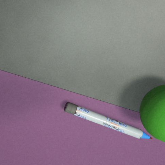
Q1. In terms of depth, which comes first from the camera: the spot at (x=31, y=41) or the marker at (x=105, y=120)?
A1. spot at (x=31, y=41)

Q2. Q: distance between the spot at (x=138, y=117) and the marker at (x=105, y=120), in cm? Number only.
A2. 5.1

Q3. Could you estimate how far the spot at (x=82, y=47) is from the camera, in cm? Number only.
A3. 22.1

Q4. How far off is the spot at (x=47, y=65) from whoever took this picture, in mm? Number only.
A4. 227

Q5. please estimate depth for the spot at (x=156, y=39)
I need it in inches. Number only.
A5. 8.8

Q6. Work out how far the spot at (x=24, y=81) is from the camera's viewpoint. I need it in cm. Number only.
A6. 23.3

